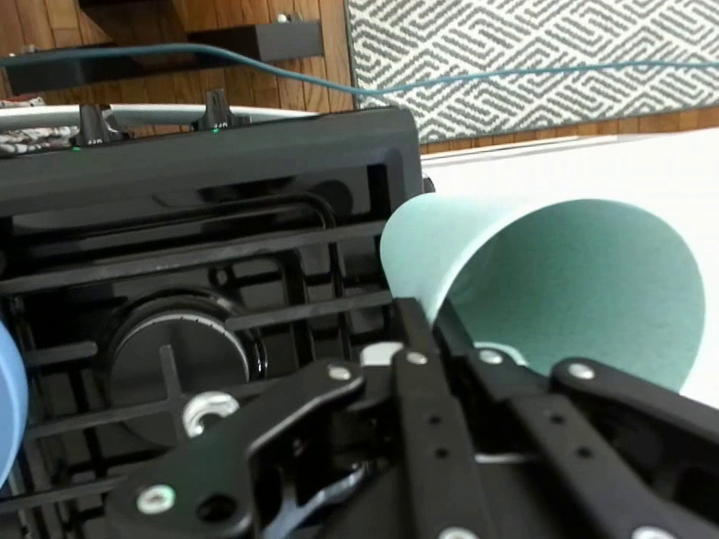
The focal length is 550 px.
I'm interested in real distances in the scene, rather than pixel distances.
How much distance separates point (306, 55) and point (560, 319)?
120.0 centimetres

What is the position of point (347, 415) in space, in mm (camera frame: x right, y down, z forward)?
(-3, 32, 119)

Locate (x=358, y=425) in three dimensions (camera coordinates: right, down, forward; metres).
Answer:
(0.000, 0.035, 0.122)

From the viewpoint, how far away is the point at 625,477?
0.274ft

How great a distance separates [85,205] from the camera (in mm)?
350

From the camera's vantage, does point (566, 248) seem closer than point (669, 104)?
Yes

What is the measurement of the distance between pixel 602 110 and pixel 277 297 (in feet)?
4.813

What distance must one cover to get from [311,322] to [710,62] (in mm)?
1710

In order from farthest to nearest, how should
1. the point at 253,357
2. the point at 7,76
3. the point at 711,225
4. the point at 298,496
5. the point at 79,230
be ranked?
the point at 7,76 → the point at 711,225 → the point at 253,357 → the point at 79,230 → the point at 298,496

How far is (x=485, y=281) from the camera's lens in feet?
0.903

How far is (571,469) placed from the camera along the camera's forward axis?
8.7 centimetres

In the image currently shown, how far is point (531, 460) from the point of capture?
0.096m

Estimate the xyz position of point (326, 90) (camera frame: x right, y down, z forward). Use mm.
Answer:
(-83, -446, 1371)

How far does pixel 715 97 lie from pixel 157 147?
1.803 m

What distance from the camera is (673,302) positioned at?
18.2 centimetres

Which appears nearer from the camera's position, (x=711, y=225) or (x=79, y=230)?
(x=79, y=230)

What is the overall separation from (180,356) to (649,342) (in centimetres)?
32.7

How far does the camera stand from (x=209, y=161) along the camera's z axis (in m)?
0.355

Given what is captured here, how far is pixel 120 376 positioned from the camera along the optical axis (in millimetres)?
409

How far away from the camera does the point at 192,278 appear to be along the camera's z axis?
422mm

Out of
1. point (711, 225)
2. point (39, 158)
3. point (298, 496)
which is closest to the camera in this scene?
point (298, 496)

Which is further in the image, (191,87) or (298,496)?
(191,87)
